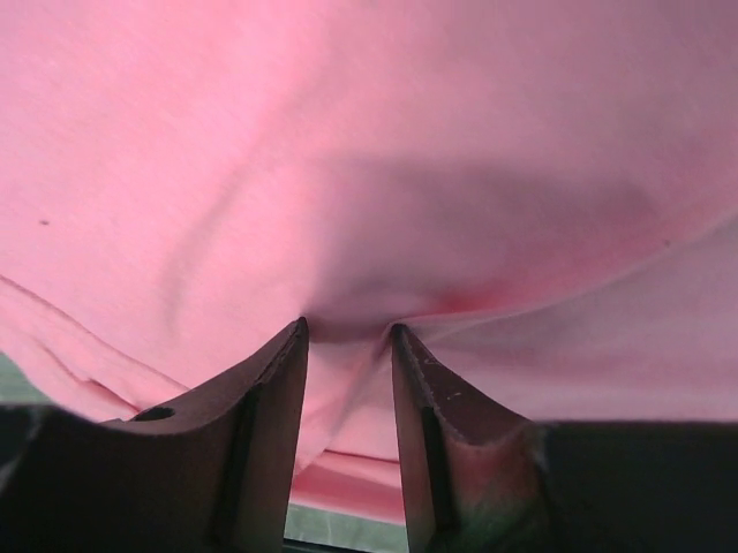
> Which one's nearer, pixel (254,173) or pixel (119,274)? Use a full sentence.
Of pixel (254,173) and pixel (119,274), nearest the camera position is pixel (254,173).
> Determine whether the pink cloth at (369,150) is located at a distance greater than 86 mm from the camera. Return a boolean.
true
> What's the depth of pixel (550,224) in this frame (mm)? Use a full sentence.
The distance between the camera and pixel (550,224) comes out to 125 mm.
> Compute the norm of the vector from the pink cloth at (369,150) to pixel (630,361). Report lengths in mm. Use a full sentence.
The estimated distance from pixel (630,361) to the pink cloth at (369,150) is 109 mm.
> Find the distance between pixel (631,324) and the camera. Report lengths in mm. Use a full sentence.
The distance between the camera and pixel (631,324) comes out to 140 mm.
